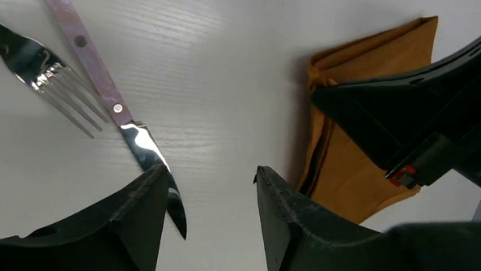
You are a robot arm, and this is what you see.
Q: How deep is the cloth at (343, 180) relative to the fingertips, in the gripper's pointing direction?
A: 11 centimetres
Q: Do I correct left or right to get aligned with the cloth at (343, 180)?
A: right
